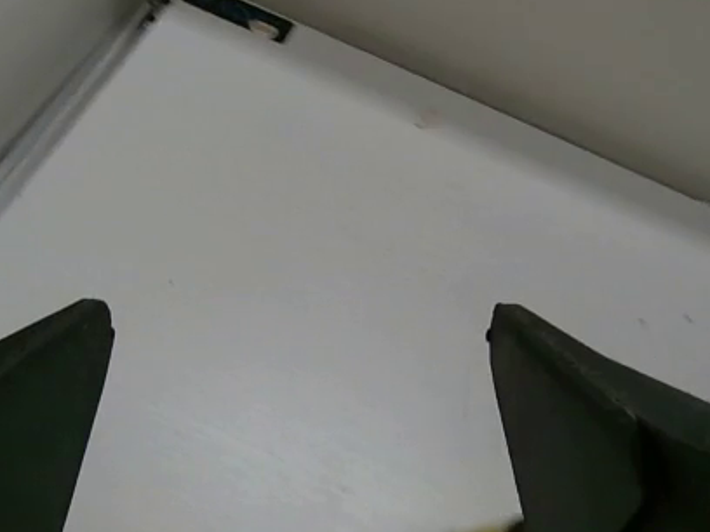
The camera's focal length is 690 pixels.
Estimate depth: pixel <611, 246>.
63.4 centimeters.
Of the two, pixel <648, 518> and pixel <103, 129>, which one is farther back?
My answer is pixel <103, 129>.
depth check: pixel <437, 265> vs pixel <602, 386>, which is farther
Pixel <437, 265> is further away.
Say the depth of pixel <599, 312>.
The camera is 59.3 centimeters from pixel <599, 312>.
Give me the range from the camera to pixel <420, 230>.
I'd estimate 58.6 centimeters.
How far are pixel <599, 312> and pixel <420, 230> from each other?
16.8 centimeters
